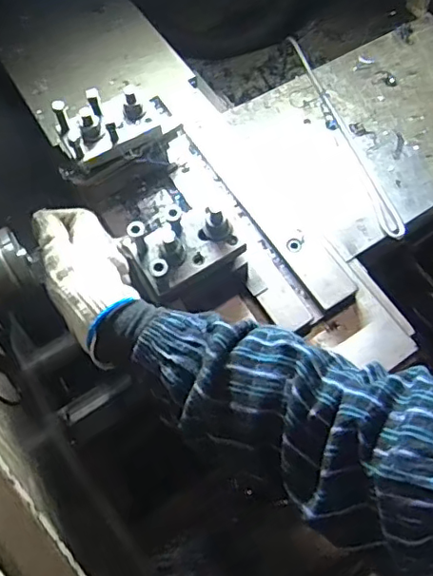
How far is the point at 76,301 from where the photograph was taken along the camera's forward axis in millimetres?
457

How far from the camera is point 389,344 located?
570 millimetres

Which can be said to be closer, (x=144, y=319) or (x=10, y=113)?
(x=144, y=319)

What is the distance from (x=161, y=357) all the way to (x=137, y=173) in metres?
0.266

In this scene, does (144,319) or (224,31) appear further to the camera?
(224,31)

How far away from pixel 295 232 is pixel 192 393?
25.6cm

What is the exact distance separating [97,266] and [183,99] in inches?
12.34

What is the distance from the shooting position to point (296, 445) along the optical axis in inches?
14.81

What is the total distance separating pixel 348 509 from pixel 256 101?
0.599 meters

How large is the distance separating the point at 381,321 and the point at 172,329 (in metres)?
0.250

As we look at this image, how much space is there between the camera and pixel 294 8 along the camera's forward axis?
1095 mm

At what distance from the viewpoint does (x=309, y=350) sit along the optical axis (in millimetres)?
396

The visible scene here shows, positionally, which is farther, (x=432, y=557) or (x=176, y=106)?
(x=176, y=106)

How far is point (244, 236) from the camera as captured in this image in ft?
2.041

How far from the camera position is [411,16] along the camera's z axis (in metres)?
1.067

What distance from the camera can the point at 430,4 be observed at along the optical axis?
1.016 meters

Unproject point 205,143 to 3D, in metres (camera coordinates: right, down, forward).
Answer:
(-0.014, -0.180, 0.664)

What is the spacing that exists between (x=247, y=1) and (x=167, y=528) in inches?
37.71

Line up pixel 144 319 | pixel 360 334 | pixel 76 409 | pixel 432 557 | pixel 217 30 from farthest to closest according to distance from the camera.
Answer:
1. pixel 217 30
2. pixel 76 409
3. pixel 360 334
4. pixel 144 319
5. pixel 432 557

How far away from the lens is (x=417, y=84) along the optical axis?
804 mm

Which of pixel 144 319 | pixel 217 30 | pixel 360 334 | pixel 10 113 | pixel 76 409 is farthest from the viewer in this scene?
pixel 217 30

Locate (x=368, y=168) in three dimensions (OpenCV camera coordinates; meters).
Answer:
(0.210, -0.165, 0.737)

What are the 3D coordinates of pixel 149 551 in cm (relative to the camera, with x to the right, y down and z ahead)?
(-8.5, 33.8, 79.8)
